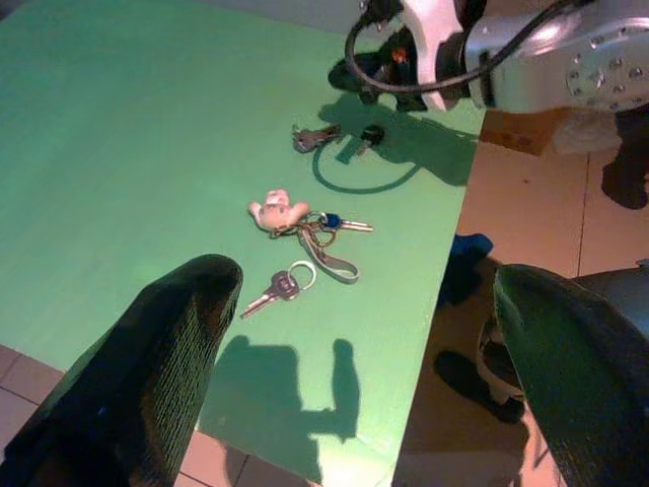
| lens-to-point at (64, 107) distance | 16.9 inches |
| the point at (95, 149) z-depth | 15.7 inches |
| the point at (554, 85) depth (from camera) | 10.3 inches |
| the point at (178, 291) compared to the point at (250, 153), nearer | the point at (178, 291) |
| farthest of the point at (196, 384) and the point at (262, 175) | the point at (262, 175) |
